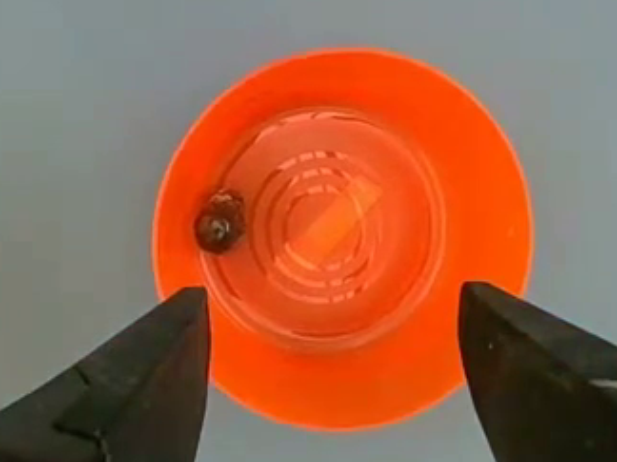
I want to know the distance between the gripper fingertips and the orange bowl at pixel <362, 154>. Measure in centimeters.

The gap between the jaw tips and the orange bowl at pixel <362, 154> is about 12.8 centimeters.

